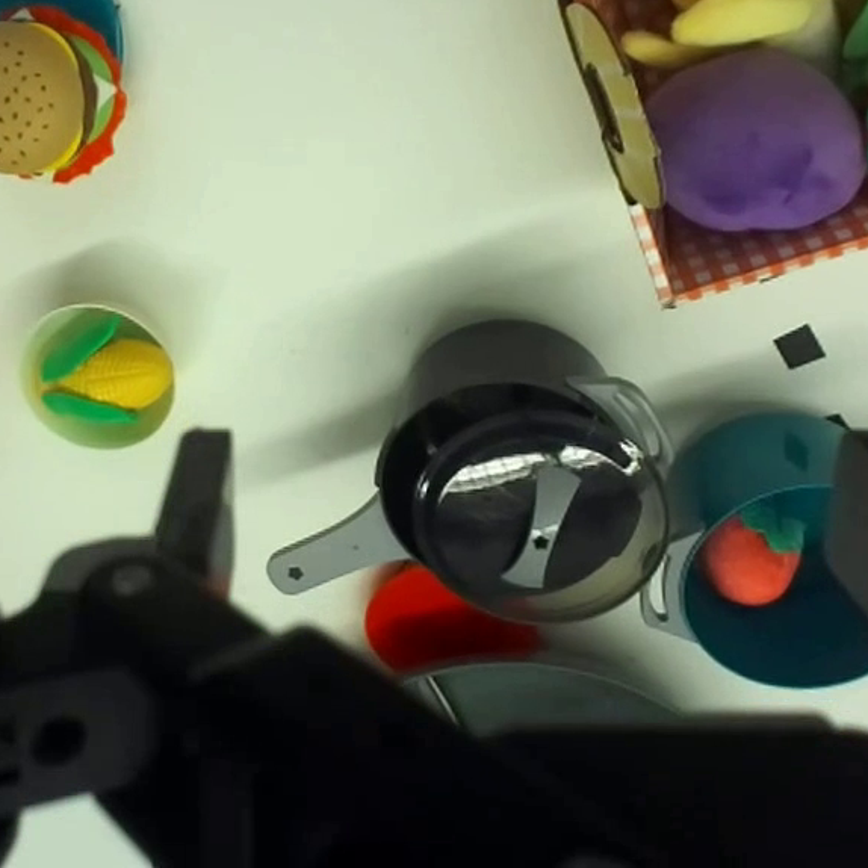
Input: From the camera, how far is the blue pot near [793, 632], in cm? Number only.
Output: 55.4
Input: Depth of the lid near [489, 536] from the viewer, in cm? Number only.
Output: 49.6
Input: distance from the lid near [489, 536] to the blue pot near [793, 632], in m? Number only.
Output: 0.181
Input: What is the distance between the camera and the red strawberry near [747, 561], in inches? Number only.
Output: 21.2
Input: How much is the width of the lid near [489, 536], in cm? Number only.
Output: 11.2
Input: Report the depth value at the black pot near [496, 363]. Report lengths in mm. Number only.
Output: 494
